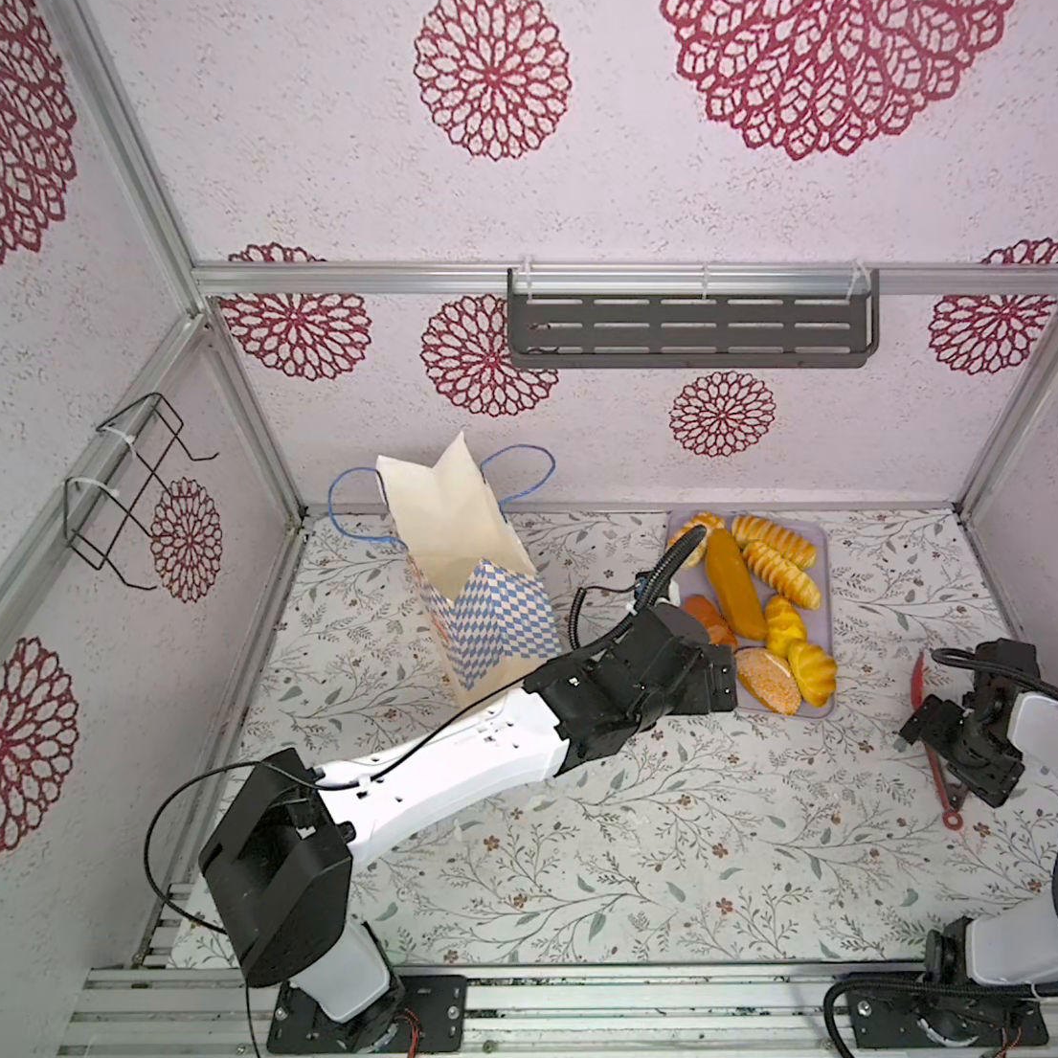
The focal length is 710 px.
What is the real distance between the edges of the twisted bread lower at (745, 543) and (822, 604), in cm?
14.8
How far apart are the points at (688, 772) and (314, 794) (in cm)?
58.2
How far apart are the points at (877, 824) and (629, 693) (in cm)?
48.3
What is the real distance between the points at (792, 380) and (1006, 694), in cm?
59.3
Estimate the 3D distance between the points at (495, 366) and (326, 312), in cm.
24.4
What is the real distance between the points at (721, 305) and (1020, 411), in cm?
52.2
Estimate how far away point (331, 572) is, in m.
1.159
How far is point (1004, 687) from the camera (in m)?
0.700
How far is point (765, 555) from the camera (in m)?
1.095
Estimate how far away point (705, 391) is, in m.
1.119
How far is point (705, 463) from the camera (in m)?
1.231
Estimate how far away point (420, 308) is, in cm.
99.8
